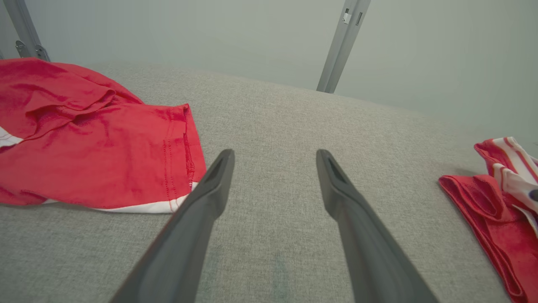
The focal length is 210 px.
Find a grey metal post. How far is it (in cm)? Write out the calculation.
Location: (341, 47)
Opposite edges: (332, 41), (351, 48)
Size in pixels = √((351 − 332)² + (48 − 41)²) = 20 px
Real size ≈ 6.5 cm
Depth = focal length × real size / size in pixels = 210 × 6.5 / 20 = 68.2 cm
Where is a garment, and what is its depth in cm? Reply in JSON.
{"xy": [101, 150], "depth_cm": 18.8}
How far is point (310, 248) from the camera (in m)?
0.16
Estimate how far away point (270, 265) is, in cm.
14.7
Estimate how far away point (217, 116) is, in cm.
26.4
